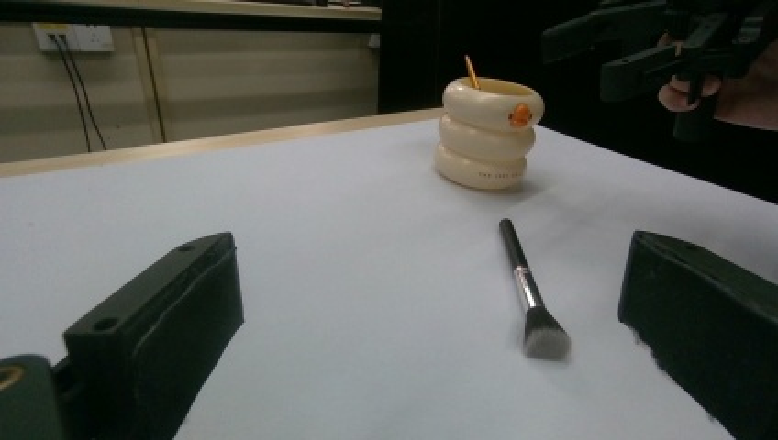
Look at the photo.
From where the picture was taken, the cup at (492,114) is about 0.369 m away.
To fit around the cup at (492,114), the fingers should spread 0.095 m.
